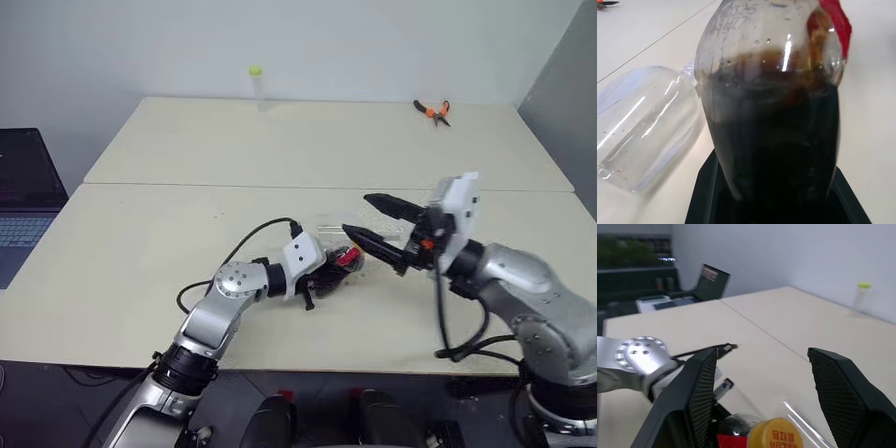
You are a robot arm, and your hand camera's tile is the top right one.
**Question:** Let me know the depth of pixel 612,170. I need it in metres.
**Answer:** 0.141

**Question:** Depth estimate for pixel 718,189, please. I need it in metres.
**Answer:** 0.062

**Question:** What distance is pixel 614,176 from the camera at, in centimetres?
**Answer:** 14.0

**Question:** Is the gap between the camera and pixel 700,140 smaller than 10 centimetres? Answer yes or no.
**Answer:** no

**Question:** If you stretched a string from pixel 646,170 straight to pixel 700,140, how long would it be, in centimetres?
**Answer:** 4.7

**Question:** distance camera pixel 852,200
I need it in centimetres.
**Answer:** 6.1

